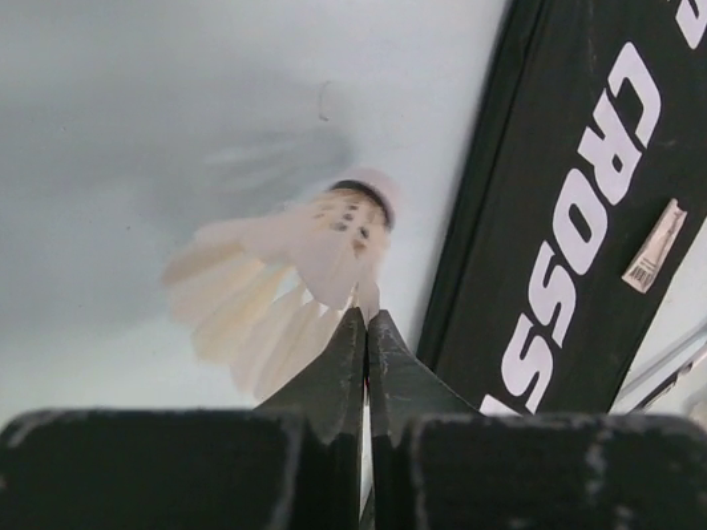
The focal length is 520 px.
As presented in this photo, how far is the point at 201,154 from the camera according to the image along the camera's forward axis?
0.603ft

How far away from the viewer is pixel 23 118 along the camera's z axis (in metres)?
0.156

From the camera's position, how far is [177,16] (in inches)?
6.85

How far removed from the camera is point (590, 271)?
0.302 metres

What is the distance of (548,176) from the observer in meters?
0.270

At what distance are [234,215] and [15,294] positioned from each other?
0.073 metres

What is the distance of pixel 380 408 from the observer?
83 millimetres

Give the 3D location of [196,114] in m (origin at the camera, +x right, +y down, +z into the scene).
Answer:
(-0.054, -0.052, 0.181)

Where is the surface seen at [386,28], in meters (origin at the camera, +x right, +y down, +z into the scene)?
(0.014, -0.099, 0.215)

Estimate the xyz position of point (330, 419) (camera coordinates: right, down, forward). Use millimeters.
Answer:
(-3, 23, 78)

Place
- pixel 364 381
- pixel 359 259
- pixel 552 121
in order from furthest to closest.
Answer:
1. pixel 552 121
2. pixel 359 259
3. pixel 364 381

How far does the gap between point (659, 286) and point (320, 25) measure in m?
0.273

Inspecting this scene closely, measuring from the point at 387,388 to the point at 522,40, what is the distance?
0.213m

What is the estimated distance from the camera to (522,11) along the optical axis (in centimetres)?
24.3

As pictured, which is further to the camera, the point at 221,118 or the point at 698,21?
the point at 698,21

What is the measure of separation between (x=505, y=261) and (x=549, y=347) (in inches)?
2.64

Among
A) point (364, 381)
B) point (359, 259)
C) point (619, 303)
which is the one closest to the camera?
point (364, 381)

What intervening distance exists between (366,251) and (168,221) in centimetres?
7.2

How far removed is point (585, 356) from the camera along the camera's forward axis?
30.9 cm

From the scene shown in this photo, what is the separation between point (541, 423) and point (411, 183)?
8.04 inches

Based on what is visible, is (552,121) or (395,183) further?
(552,121)

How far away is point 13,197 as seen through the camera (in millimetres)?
158

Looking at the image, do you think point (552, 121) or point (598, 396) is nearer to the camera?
point (552, 121)
